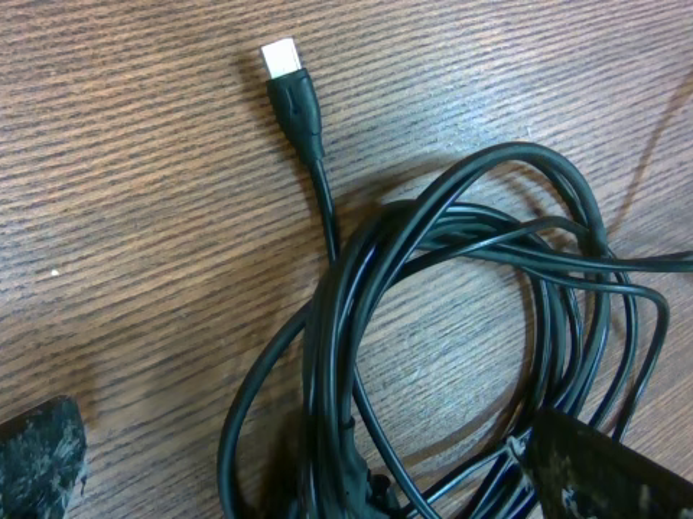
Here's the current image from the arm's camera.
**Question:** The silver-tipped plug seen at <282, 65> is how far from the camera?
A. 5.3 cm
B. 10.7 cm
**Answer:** B

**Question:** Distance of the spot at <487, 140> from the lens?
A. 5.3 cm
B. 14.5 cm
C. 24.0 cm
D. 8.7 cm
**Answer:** B

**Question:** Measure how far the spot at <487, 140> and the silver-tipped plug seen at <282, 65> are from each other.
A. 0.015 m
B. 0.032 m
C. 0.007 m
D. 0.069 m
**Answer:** D

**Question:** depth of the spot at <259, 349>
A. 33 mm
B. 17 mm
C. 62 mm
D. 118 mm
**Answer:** D

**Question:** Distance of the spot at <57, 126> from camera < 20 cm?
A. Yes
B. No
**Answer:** A

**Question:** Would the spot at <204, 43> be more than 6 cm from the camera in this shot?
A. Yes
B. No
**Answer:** A

